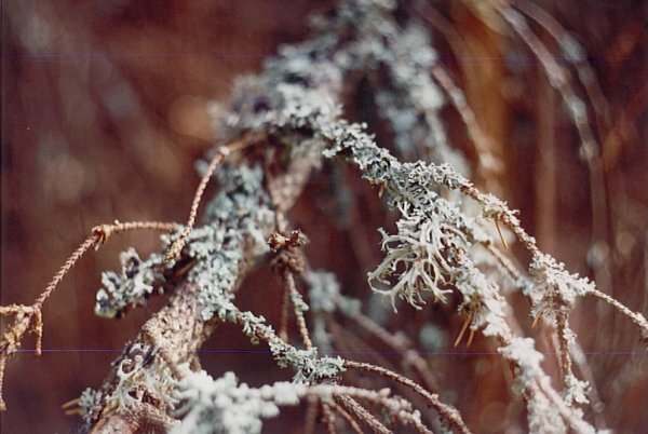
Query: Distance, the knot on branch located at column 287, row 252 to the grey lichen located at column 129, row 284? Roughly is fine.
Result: ~39mm.
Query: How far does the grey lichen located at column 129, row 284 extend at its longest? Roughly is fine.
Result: ~21mm.
